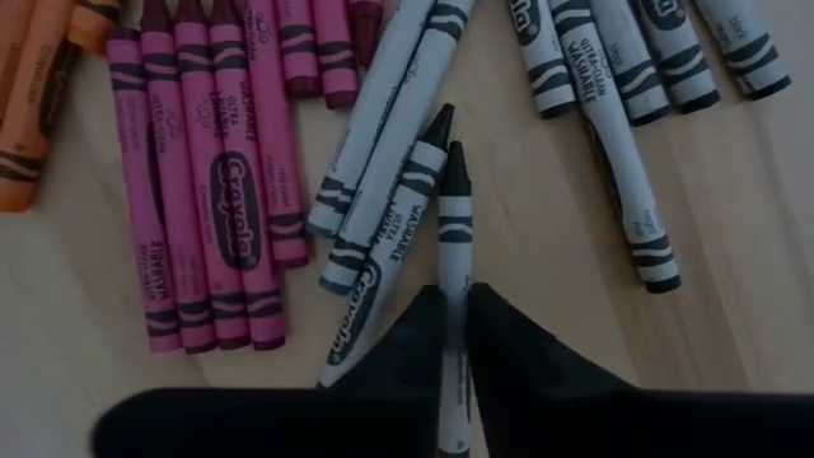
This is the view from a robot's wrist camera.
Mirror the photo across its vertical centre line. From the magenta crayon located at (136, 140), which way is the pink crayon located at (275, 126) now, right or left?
left
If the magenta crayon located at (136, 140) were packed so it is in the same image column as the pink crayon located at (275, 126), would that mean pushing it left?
no
